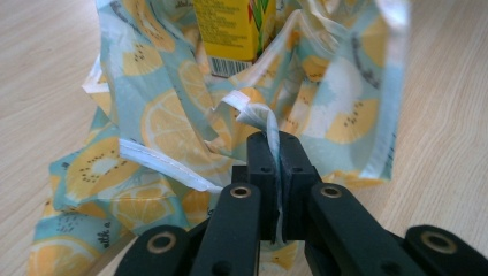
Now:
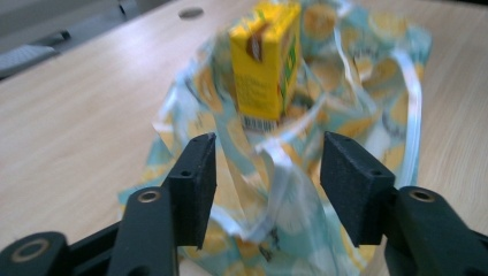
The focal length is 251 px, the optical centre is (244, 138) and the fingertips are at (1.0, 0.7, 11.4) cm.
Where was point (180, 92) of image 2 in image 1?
[105, 18]
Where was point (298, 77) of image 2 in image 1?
[277, 4]
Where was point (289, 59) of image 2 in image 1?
out of view
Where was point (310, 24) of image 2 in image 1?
out of view
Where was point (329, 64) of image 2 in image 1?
out of view
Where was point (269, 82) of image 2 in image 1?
[238, 5]
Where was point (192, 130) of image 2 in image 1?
[131, 67]
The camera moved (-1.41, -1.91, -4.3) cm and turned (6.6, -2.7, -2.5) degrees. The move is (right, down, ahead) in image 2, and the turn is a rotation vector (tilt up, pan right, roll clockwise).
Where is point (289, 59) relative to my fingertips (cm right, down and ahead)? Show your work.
Same point in image 1: out of view, so can't triangulate
Estimated depth ≈ 22.0 cm
Right of the camera = (x - centre x) · depth / focal length = (289 - 244) · 22.0 / 251 = 3.9 cm
Down from the camera = (y - centre y) · depth / focal length = (59 - 138) · 22.0 / 251 = -6.9 cm
From the fingertips = (right, down, depth) - fingertips = (3.9, -6.9, 22.0) - (1.0, 0.7, 11.4) = (2.9, -7.6, 10.6) cm
Is that point where the fingertips would close? no
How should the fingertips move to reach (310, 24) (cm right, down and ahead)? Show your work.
Same point in image 1: out of view, so can't triangulate
Estimated depth ≈ 28.2 cm
Right of the camera = (x - centre x) · depth / focal length = (310 - 244) · 28.2 / 251 = 7.4 cm
Down from the camera = (y - centre y) · depth / focal length = (24 - 138) · 28.2 / 251 = -12.8 cm
From the fingertips = (right, down, depth) - fingertips = (7.4, -12.8, 28.2) - (1.0, 0.7, 11.4) = (6.4, -13.5, 16.8) cm
Is that point where the fingertips would close? no
